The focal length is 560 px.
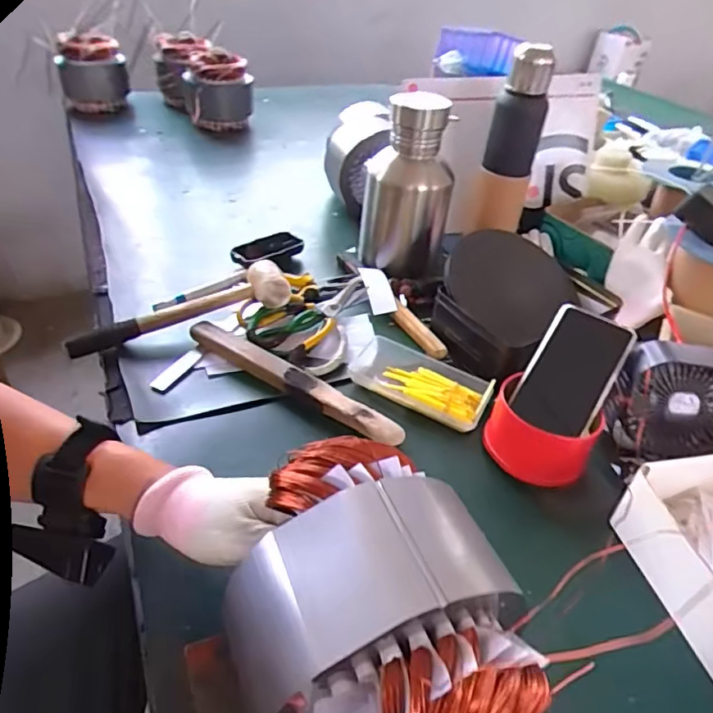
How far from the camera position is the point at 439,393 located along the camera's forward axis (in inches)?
24.03

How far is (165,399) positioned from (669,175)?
0.832 m

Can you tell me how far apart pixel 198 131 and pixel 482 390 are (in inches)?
38.78

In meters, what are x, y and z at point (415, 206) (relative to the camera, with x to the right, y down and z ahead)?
(0.080, -0.201, 0.750)

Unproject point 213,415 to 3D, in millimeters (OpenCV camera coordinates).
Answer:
(-150, 62, 586)

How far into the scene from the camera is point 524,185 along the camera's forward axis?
33.04 inches

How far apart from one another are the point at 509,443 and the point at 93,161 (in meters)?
1.037

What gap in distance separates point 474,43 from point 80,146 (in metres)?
0.922

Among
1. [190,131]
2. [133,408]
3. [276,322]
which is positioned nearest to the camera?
[133,408]

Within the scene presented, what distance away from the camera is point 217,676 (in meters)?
0.361

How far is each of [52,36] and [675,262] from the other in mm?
1419

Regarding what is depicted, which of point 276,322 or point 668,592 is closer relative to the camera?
point 668,592

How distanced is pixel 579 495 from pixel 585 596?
122mm

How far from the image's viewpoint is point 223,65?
3.868 ft

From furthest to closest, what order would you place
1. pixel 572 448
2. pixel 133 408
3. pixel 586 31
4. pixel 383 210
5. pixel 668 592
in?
pixel 586 31 → pixel 383 210 → pixel 133 408 → pixel 572 448 → pixel 668 592

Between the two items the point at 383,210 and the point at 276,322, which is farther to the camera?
the point at 383,210

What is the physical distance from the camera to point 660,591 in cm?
41.3

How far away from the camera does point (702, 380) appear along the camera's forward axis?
54.7cm

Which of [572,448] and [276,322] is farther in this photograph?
[276,322]

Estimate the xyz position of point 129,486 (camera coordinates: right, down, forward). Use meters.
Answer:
(-0.154, 0.088, 0.380)

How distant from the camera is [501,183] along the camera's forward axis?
33.05 inches

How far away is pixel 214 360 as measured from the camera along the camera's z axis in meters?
0.638

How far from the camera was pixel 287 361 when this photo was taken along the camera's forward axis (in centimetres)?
63.3
